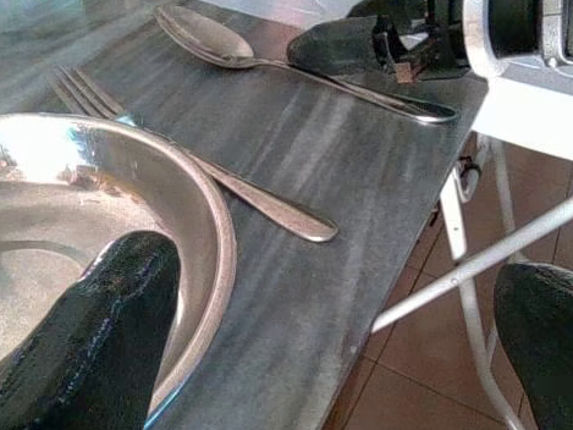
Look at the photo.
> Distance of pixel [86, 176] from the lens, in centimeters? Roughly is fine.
Roughly 21 cm.
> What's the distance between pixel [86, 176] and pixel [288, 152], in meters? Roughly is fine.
Roughly 0.10 m.
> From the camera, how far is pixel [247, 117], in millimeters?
Roughly 277 mm.
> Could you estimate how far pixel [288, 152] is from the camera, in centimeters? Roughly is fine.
Roughly 26 cm.
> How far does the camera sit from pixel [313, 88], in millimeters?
Roughly 302 mm.
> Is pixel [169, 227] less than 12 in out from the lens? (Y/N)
Y.
